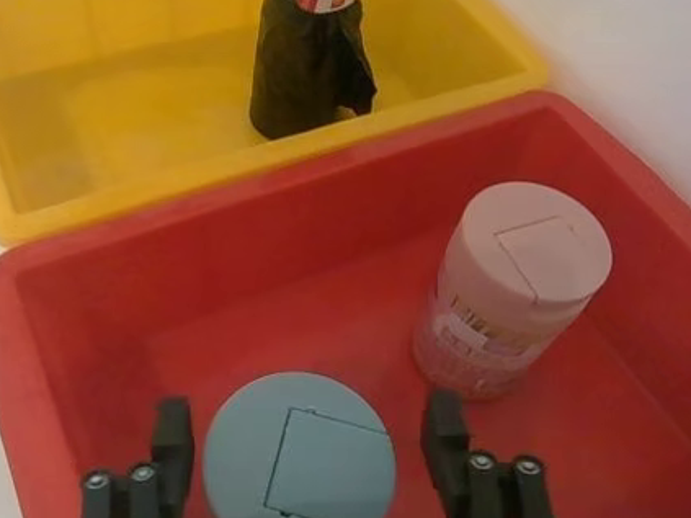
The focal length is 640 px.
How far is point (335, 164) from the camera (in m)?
0.234
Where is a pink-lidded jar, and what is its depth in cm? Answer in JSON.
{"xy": [515, 290], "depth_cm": 19.4}
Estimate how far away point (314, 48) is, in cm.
27.2
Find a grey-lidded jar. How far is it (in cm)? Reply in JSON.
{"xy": [296, 463], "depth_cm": 15.7}
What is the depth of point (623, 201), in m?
0.243
